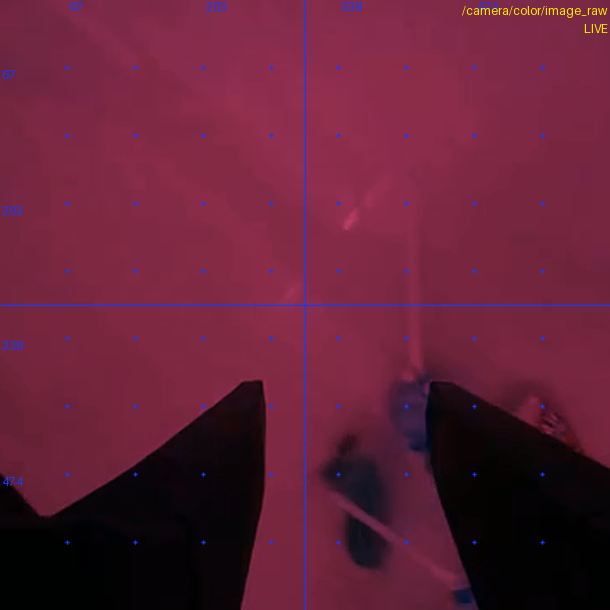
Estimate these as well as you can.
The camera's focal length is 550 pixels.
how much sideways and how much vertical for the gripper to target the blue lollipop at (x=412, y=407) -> For a straight-on approach to the blue lollipop at (x=412, y=407), shift the end effector 2.7 centimetres right and 4.2 centimetres down.
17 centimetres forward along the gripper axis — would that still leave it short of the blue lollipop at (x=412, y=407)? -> No.
